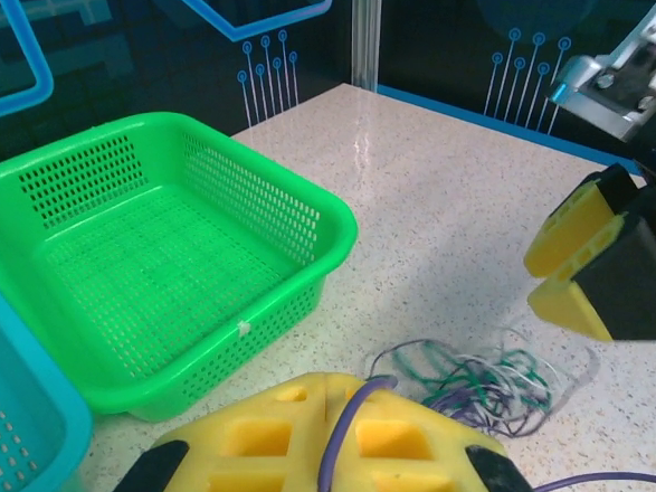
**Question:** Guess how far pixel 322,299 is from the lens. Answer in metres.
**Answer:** Its depth is about 0.436 m.

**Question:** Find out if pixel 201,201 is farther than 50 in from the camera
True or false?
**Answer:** false

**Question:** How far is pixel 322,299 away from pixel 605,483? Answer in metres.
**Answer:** About 0.262 m apart.

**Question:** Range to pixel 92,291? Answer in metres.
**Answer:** I'd estimate 0.444 m.

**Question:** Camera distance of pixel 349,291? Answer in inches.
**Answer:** Approximately 17.4 in.

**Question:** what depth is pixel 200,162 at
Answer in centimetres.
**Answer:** About 52.5 cm from the camera.

